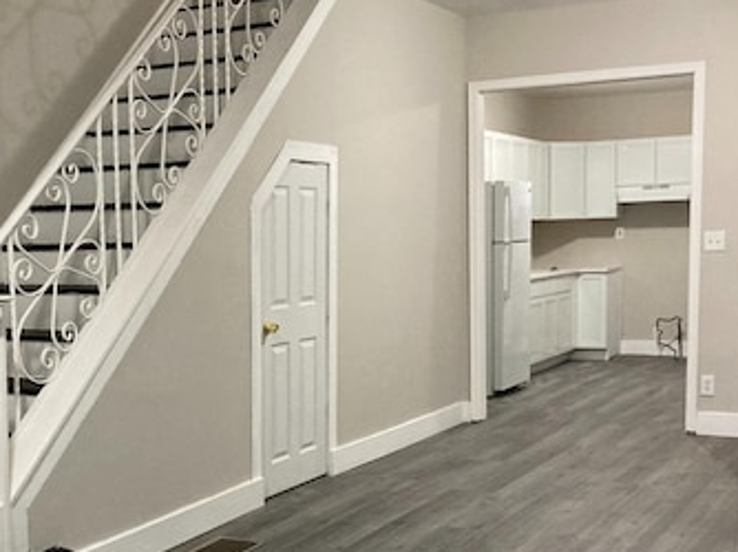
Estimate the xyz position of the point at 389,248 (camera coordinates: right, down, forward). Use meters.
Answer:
(0.12, -0.16, 6.83)

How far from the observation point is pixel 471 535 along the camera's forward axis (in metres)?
5.01

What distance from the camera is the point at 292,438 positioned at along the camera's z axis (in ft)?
19.1

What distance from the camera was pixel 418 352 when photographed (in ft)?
23.6

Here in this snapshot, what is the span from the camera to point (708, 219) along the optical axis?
735 centimetres

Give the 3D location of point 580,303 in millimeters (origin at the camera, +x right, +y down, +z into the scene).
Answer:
(2027, 280, 11127)

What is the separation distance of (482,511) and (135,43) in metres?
2.96

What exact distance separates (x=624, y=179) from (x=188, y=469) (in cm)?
723

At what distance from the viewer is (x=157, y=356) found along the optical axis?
4676mm

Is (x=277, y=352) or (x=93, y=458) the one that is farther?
(x=277, y=352)

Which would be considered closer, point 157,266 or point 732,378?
point 157,266

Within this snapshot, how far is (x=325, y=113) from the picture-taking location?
607cm

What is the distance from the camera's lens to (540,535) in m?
5.02

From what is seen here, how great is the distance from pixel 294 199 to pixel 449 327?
2179 millimetres

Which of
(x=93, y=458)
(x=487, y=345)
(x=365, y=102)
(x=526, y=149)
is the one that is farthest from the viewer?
(x=526, y=149)

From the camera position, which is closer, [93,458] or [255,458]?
[93,458]

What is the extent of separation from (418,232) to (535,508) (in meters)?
2.28

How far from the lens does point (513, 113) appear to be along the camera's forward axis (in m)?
11.1

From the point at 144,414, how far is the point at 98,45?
2122 mm

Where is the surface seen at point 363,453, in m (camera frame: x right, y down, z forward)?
(-0.03, 1.03, 6.47)

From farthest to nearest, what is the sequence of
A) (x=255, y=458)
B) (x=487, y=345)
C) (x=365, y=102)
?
(x=487, y=345)
(x=365, y=102)
(x=255, y=458)

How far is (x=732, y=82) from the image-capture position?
723 centimetres

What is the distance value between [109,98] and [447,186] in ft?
10.2
